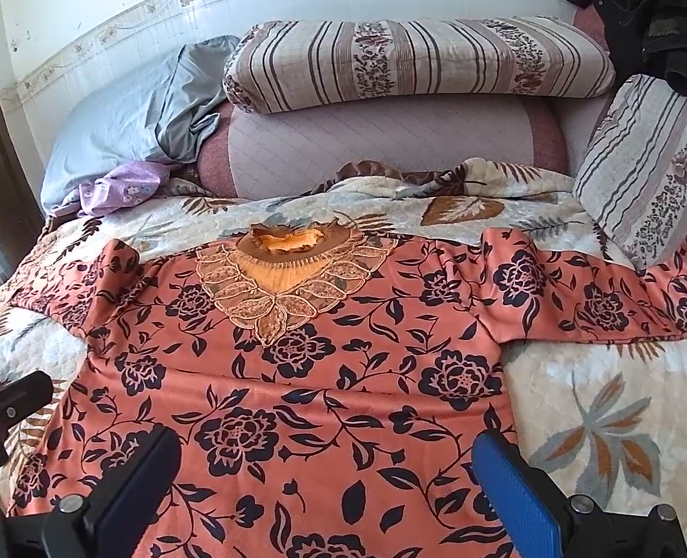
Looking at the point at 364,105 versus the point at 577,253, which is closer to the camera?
the point at 577,253

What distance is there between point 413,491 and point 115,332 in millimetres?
387

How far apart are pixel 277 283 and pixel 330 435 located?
224 mm

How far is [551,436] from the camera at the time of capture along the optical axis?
0.786 feet

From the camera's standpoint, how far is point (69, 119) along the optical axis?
0.771m

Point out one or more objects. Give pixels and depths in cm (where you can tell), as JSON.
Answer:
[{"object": "striped cushion", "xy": [671, 169]}, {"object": "leaf-patterned quilt", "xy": [602, 380], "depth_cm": 27.5}]

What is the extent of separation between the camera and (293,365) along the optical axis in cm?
33.1

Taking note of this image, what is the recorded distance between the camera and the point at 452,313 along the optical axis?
0.360m

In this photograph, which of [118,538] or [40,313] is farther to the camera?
[40,313]

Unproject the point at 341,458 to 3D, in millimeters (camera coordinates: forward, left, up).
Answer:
(247, 0, -139)

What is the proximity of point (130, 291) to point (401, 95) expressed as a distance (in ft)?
1.901

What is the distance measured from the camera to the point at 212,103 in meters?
0.704

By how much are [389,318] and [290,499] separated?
0.711 ft

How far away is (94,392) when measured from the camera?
308 mm

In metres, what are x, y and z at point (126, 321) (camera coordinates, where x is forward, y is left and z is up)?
(0.395, 0.285, -0.049)

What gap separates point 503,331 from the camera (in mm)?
322

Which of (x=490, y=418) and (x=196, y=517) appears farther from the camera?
(x=490, y=418)

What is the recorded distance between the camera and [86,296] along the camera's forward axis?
462 mm
